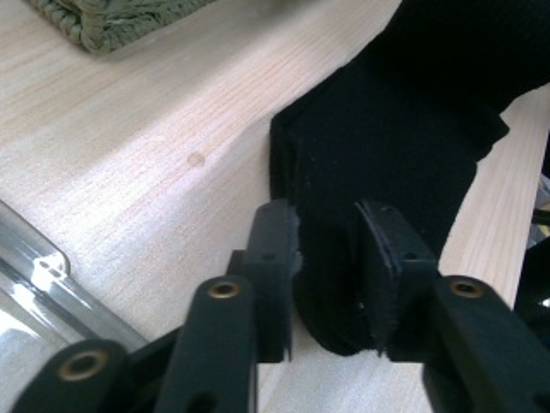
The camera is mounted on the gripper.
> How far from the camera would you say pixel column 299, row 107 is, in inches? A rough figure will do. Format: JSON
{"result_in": 6}
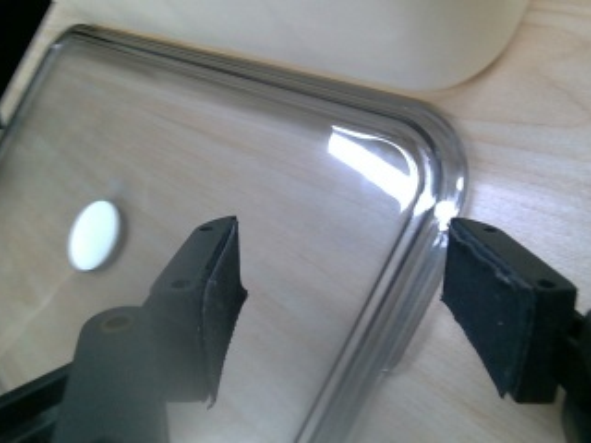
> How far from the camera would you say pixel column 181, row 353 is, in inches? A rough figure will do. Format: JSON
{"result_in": 3}
